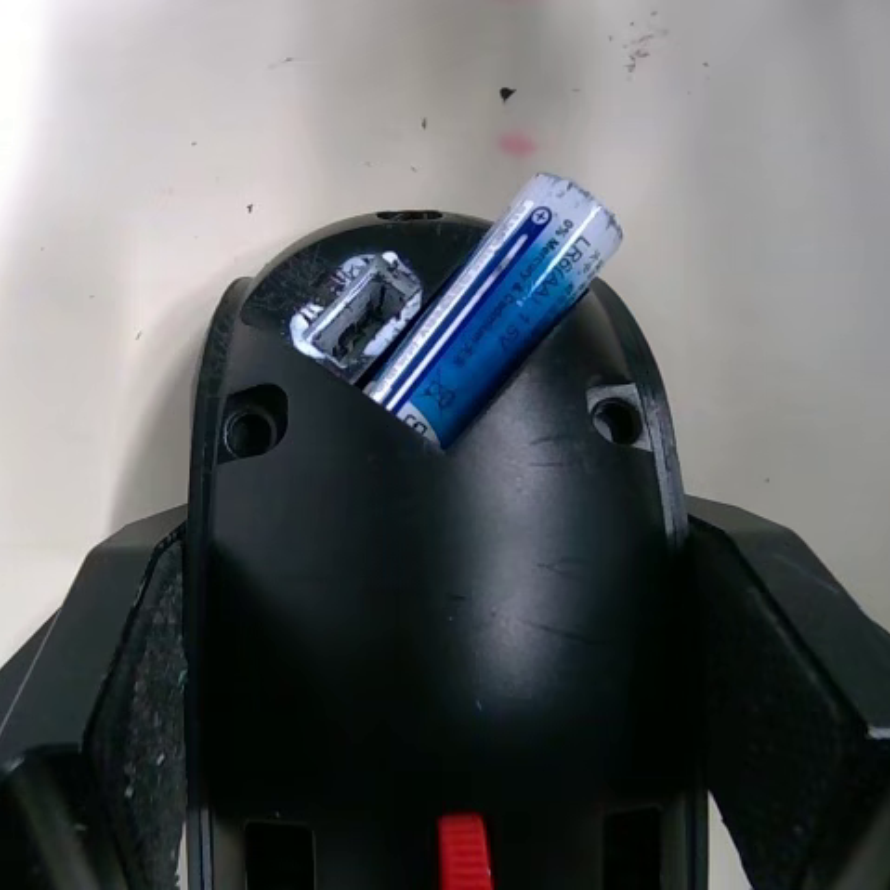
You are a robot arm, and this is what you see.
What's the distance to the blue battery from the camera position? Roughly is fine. 3 inches
